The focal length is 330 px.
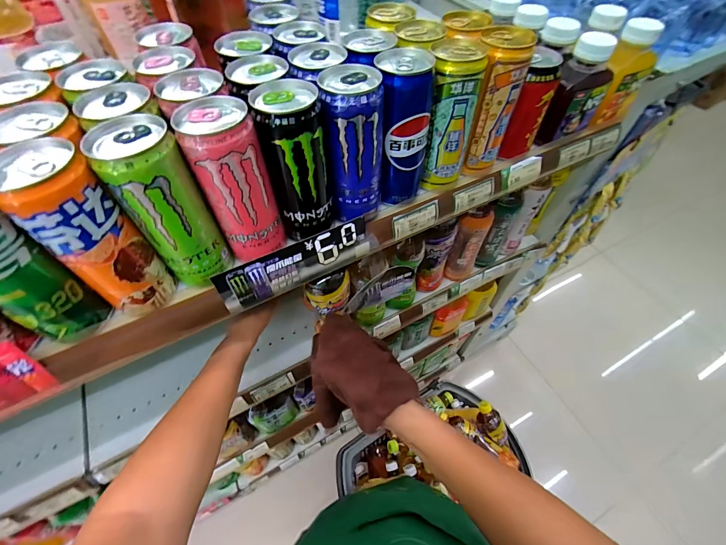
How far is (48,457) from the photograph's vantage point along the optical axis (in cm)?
49.1

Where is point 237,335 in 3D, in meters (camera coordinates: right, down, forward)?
(-0.163, 0.082, 0.431)

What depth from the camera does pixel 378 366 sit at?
0.367m

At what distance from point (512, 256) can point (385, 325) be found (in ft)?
1.021

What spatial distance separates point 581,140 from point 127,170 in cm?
53.3

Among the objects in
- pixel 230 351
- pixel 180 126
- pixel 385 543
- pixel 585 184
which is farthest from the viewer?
pixel 585 184

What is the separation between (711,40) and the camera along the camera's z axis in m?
0.526

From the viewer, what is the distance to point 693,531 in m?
1.295

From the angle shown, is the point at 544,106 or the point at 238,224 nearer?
the point at 238,224

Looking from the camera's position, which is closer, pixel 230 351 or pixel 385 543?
pixel 385 543

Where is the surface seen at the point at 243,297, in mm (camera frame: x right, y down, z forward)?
(-123, 26, 340)

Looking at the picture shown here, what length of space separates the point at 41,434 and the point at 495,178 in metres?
0.751

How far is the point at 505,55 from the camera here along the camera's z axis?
0.315 m

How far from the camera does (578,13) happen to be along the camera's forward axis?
0.523 m

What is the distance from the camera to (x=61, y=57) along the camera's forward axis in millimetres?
303

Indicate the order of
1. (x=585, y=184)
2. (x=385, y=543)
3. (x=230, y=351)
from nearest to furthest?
(x=385, y=543) < (x=230, y=351) < (x=585, y=184)

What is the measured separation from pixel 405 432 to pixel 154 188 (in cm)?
32.7

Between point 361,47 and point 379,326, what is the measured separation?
434 millimetres

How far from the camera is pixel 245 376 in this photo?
0.571 metres

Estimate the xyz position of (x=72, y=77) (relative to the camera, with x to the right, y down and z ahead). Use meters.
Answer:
(-0.243, -0.163, 0.278)

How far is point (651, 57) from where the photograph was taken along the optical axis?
0.414 metres

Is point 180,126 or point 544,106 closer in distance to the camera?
point 180,126

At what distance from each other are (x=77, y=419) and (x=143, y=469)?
0.336 metres
